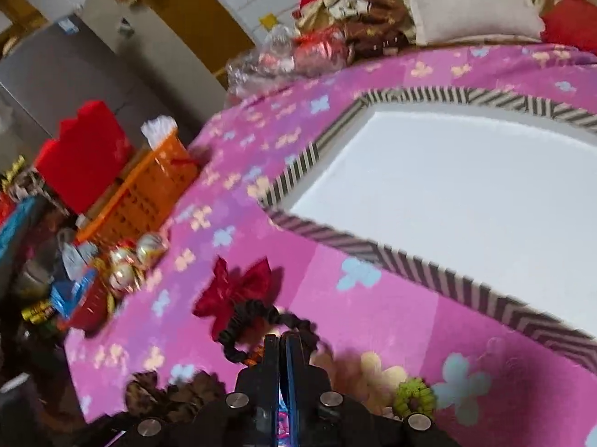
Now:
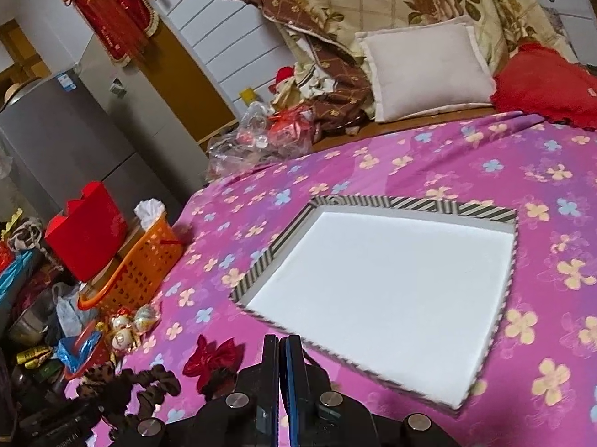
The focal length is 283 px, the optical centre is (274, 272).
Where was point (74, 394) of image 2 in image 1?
[75, 349]
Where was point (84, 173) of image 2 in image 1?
hidden
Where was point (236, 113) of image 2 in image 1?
[256, 41]
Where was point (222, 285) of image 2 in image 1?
[248, 198]
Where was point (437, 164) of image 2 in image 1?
[506, 73]
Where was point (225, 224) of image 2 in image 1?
[249, 139]
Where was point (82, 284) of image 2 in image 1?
[81, 218]
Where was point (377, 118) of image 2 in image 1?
[418, 41]
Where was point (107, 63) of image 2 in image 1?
[112, 4]
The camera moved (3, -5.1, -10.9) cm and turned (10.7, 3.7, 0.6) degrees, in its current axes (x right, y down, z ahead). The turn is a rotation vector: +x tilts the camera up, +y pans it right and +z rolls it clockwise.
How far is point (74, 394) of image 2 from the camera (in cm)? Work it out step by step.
Match in image 1: (75, 349)
Lens distortion: too large to triangulate
Depth by eye: about 54.3 cm
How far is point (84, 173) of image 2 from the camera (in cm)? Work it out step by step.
Match in image 1: hidden, so can't triangulate
Depth by eye: about 109.2 cm
